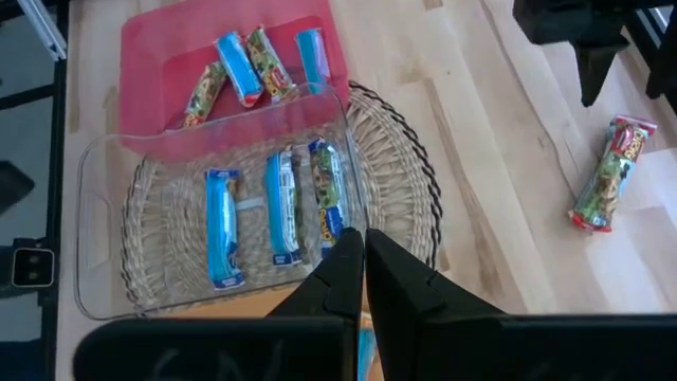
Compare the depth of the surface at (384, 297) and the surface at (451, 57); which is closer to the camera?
The surface at (384, 297).
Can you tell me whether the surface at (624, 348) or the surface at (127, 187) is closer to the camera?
The surface at (624, 348).
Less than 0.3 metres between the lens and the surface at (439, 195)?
No.
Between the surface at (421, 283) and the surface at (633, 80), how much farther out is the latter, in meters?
0.306 metres.
